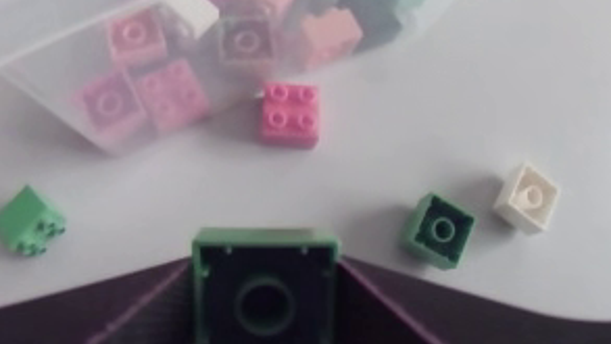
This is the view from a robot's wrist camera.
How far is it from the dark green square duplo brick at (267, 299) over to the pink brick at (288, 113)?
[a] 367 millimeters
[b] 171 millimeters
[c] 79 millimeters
b
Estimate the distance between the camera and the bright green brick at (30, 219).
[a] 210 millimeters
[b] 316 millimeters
a
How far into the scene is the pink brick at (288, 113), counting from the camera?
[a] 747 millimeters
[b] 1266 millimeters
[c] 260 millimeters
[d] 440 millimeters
c
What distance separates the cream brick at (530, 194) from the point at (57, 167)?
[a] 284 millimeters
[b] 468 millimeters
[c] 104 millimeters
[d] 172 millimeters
a
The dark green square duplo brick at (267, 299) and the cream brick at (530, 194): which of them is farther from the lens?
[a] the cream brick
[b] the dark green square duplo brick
a
